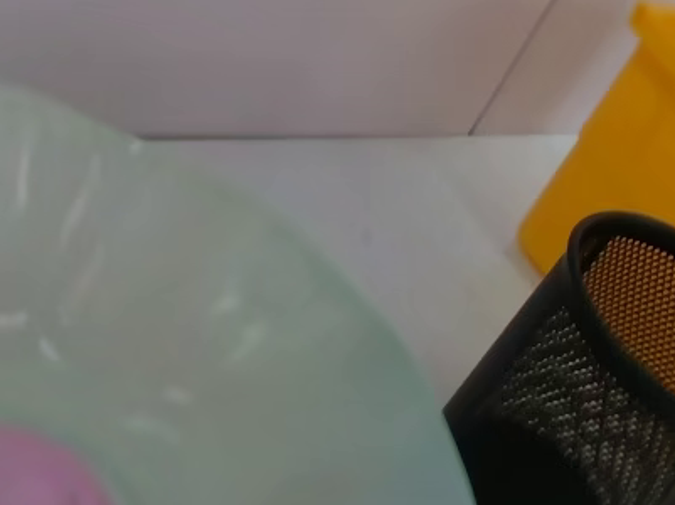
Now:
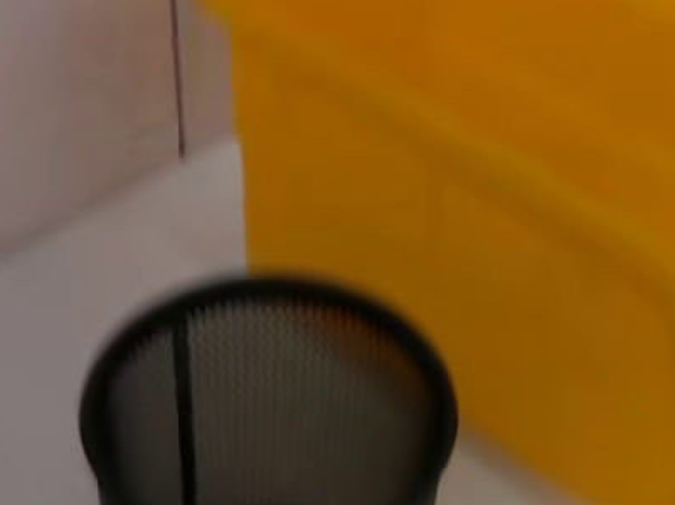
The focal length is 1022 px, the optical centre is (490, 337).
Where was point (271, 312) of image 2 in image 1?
[666, 267]
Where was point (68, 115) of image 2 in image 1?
[439, 61]
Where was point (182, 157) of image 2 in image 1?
[470, 136]
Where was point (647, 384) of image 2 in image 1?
out of view
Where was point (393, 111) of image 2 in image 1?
out of view
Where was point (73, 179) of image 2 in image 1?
[408, 112]
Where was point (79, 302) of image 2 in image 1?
[388, 209]
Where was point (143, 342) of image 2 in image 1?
[594, 245]
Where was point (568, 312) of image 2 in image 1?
out of view
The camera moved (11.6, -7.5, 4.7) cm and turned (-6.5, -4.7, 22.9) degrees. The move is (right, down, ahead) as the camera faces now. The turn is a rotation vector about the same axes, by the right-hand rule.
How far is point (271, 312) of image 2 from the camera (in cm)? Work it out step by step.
Same point in image 1: (666, 267)
Lens distortion: small
Corrected for the turn = (666, 267) rotated by (6.5, 4.7, -22.9) degrees = (689, 67)
Shift in x = 689 - 271 = 418 px
Pixels from centre = 689 - 490 = 199 px
Depth = (focal length * move right - pixels from centre * move ahead) / shift = (1022 * 11.6 - 199 * 4.7) / 418 = (11855.2 - 935.3) / 418 = 10919.9 / 418 = 26.1 cm
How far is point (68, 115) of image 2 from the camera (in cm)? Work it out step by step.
Same point in image 1: (439, 61)
Lens distortion: small
Corrected for the turn = (439, 61) rotated by (6.5, 4.7, -22.9) degrees = (390, -36)
Shift in x = 390 - 68 = 322 px
Pixels from centre = 390 - 490 = -100 px
Depth = (focal length * move right - pixels from centre * move ahead) / shift = (1022 * 11.6 - (-100) * 4.7) / 322 = (11855.2 - (-470)) / 322 = 12325.2 / 322 = 38.3 cm
